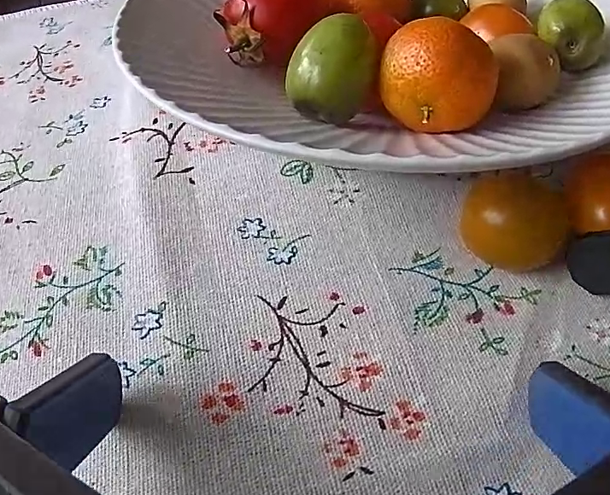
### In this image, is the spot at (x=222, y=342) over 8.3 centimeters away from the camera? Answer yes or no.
yes

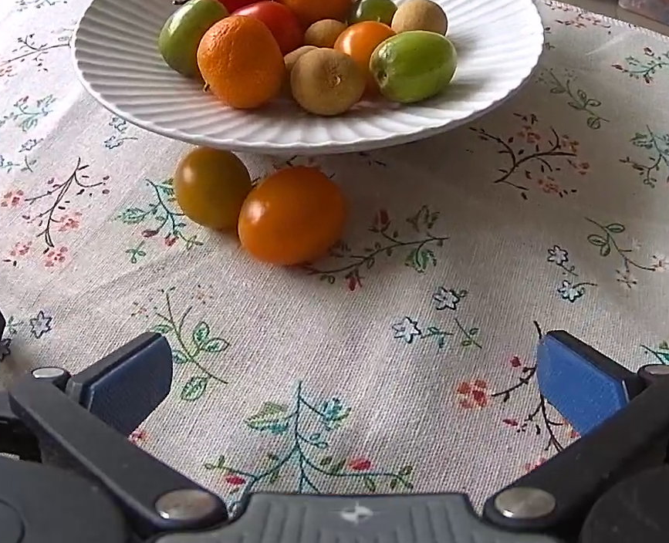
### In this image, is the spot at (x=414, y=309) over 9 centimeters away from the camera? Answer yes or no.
yes

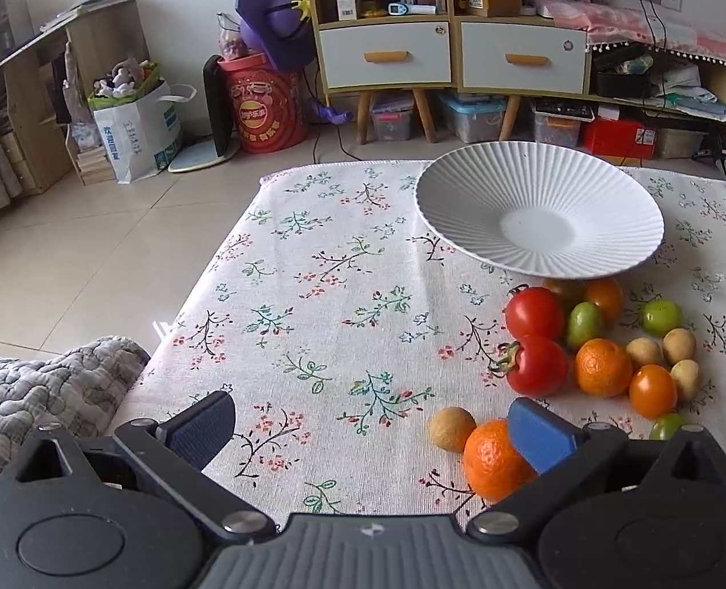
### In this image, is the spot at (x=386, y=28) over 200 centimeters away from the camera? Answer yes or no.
no

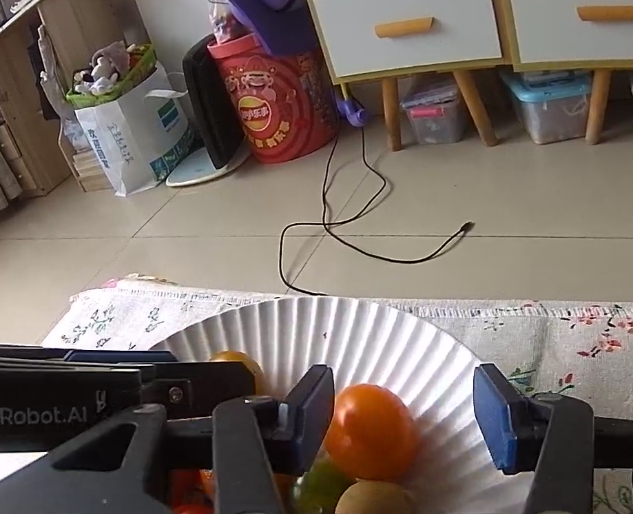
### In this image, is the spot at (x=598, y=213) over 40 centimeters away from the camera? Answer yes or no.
yes

